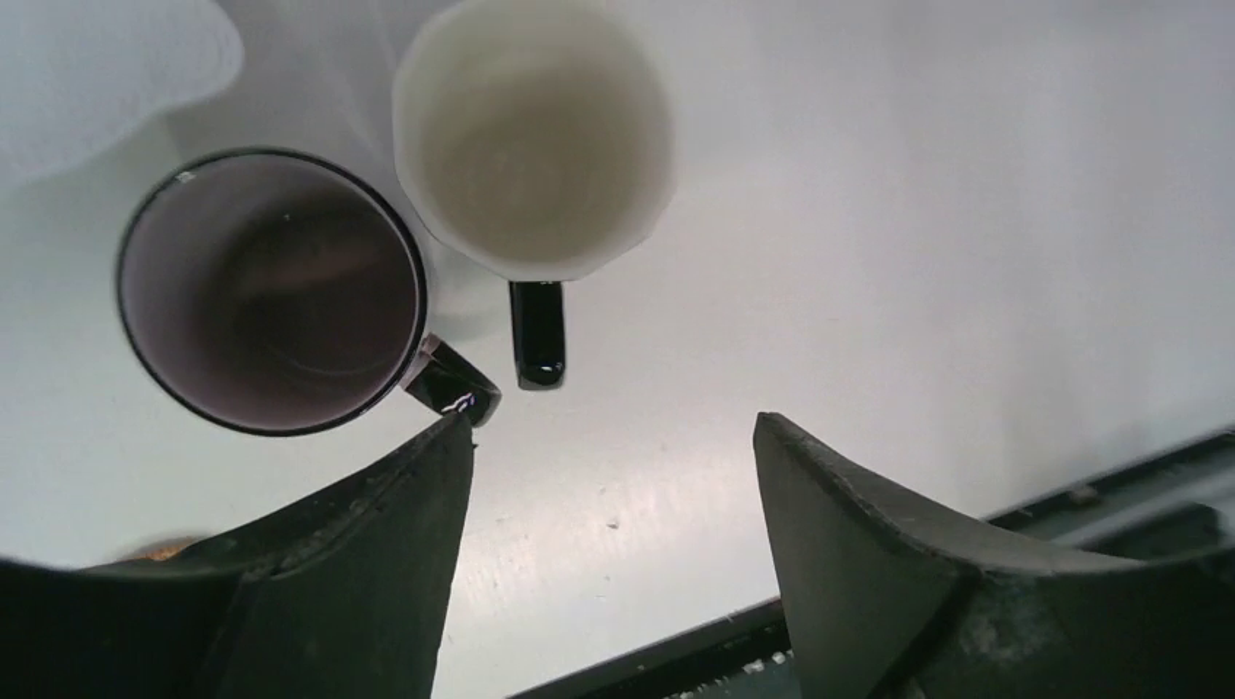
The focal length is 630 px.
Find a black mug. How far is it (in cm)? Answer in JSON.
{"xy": [271, 290], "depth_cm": 25.8}
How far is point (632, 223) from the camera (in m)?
0.186
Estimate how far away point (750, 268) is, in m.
0.313
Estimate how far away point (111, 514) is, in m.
0.265
